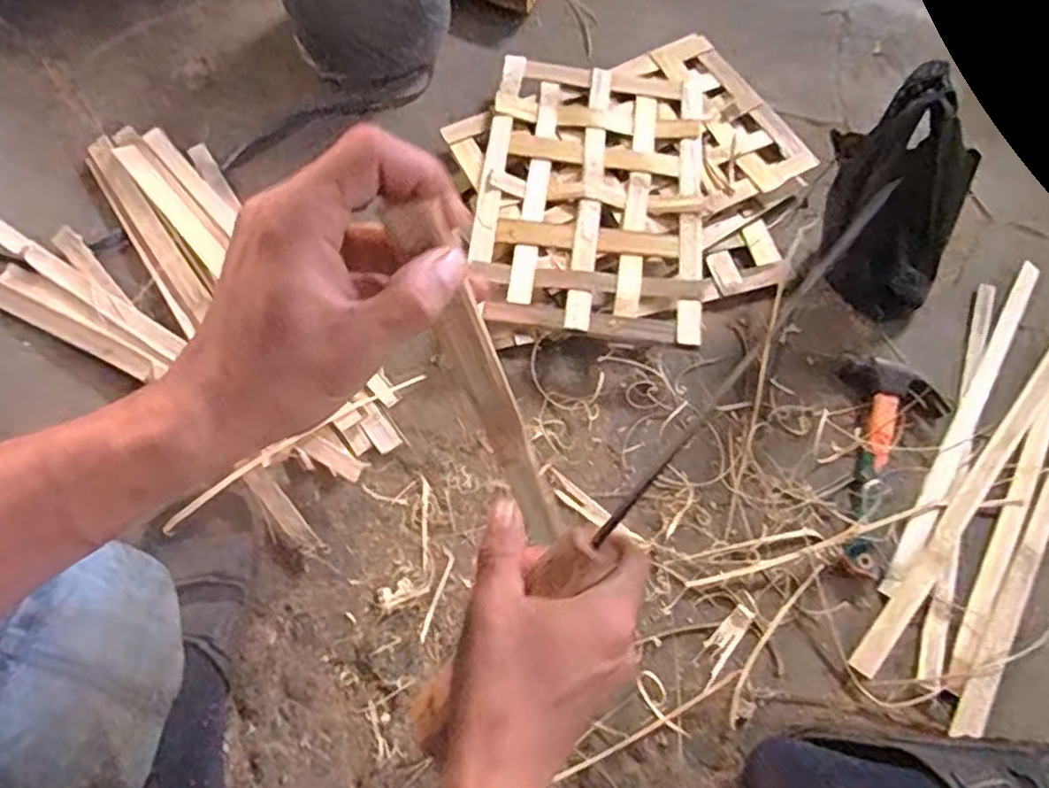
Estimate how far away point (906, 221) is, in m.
0.598
